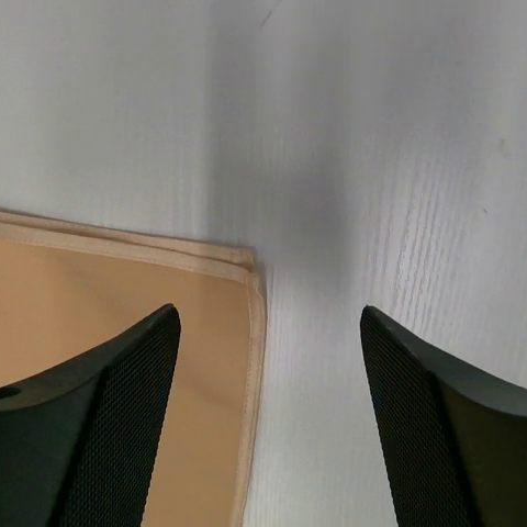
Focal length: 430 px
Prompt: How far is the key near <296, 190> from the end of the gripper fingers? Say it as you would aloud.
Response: no key visible

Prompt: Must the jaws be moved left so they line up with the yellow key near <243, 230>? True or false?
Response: no yellow key in this image

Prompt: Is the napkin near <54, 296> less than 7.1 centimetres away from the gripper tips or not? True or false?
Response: false

